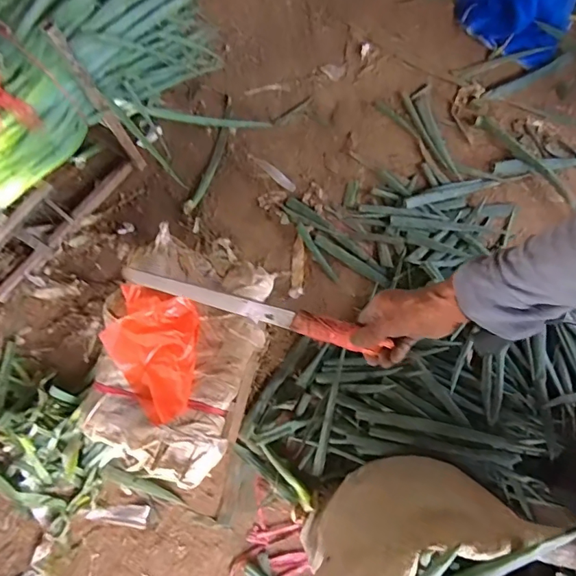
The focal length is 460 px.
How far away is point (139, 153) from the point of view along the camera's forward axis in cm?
120.3

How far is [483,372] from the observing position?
979 mm

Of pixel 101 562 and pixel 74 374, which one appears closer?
pixel 101 562

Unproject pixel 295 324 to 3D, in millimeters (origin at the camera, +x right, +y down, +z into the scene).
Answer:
(11, 52, 652)

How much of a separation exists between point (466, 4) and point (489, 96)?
0.29m

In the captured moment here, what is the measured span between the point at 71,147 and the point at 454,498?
1032 mm

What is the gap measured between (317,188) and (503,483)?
2.669ft

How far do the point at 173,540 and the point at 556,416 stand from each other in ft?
2.88

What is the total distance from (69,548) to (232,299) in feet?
2.40

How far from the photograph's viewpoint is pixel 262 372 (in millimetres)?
1101

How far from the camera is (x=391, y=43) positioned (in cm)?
132.0

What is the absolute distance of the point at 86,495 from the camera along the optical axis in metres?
1.03

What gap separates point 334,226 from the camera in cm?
118.8

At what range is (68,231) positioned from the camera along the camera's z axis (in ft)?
3.94

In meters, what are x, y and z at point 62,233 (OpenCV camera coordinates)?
(-0.581, -0.141, 1.195)

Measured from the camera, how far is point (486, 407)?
0.95m

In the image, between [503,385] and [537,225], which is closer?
[503,385]

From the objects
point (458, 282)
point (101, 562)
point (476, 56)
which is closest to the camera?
point (458, 282)

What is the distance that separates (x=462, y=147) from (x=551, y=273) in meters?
0.89

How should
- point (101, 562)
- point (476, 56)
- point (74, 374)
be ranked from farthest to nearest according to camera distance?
point (476, 56), point (74, 374), point (101, 562)

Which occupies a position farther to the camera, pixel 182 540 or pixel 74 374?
pixel 74 374

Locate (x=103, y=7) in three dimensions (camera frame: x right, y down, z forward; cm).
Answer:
(-38.8, -58.8, 97.3)

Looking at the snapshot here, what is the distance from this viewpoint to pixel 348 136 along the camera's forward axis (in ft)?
4.18
